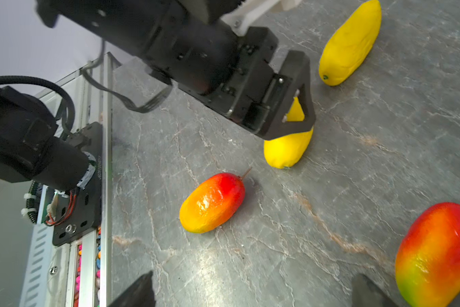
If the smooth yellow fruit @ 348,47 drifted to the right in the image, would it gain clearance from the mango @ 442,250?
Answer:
no
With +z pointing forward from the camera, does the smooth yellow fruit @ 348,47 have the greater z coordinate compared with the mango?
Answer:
yes
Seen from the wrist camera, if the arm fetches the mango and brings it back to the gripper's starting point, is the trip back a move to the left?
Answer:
yes
